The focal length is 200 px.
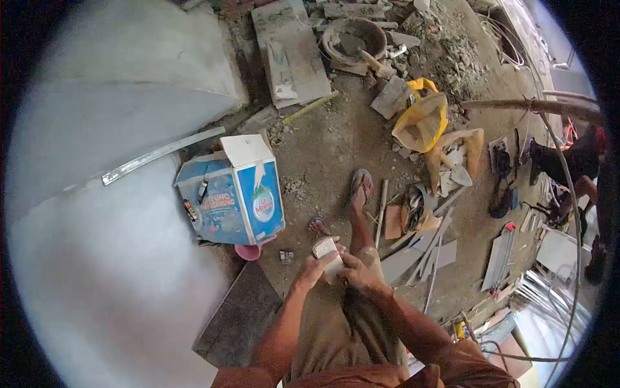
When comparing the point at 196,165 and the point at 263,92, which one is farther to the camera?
the point at 263,92

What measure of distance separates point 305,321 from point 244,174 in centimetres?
53.5

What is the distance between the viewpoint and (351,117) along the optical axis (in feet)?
2.742

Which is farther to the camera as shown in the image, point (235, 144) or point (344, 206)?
point (344, 206)

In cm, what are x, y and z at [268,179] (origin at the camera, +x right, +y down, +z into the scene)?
(-17.3, -9.0, 84.0)

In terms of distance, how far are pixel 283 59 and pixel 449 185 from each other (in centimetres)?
101.2

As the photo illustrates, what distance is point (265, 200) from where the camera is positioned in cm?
80.4

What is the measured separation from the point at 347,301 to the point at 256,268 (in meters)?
0.745

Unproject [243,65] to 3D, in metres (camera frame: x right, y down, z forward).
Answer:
(-0.317, -0.649, 0.762)

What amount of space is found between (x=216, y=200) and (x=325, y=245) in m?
0.454

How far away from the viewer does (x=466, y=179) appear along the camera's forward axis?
778 millimetres

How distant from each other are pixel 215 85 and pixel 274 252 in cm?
93.1

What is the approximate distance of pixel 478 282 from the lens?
1091mm

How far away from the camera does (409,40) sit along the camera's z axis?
60.5 cm

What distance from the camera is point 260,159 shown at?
0.777 metres

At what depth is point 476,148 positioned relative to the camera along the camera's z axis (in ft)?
2.347

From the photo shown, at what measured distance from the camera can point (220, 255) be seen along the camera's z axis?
96.4cm

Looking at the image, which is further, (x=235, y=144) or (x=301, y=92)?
(x=301, y=92)

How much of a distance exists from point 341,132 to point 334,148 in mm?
84

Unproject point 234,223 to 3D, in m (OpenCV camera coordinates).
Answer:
(-0.280, 0.086, 0.709)

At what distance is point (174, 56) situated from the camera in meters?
0.296
